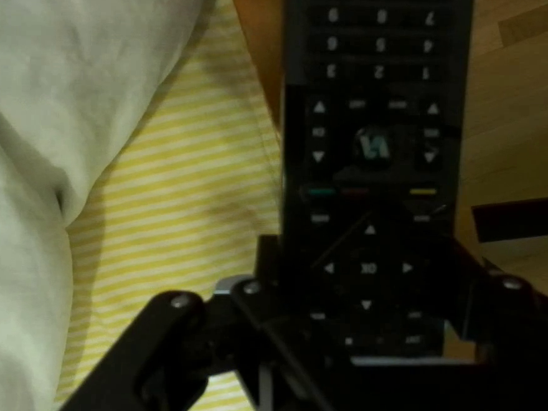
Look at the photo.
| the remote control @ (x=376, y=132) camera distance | 14.0 centimeters |
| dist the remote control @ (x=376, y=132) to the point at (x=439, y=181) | 2.6 centimeters |
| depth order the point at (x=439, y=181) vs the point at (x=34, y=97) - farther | The point at (x=34, y=97) |
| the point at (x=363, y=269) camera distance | 14.8 centimeters |
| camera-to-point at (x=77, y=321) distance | 29.4 centimeters |
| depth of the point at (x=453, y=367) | 9.5 centimeters |
